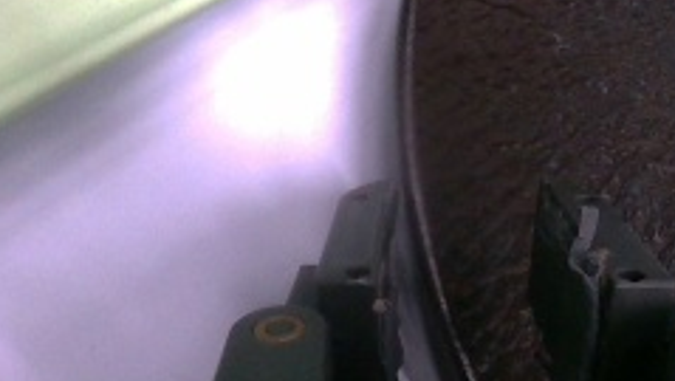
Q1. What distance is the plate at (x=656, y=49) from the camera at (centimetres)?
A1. The plate at (x=656, y=49) sits about 18.1 centimetres away.

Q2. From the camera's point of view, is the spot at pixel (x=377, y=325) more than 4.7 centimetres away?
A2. Yep.

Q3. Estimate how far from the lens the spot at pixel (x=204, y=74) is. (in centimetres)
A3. It's 11.1 centimetres away.

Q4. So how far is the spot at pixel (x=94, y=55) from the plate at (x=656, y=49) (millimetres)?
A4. I get 160 millimetres.

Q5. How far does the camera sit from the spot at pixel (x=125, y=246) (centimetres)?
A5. Maybe 9.9 centimetres.

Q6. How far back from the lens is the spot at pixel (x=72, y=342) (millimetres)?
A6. The camera is 93 millimetres from the spot at pixel (x=72, y=342).

